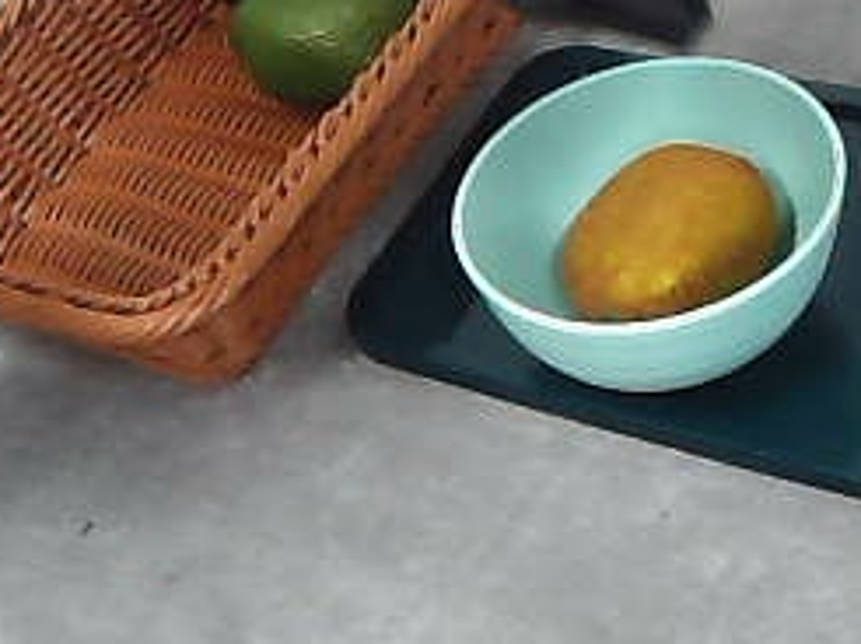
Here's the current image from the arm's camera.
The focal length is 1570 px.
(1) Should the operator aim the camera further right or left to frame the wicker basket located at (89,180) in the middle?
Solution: left
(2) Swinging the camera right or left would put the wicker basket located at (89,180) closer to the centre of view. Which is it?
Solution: left
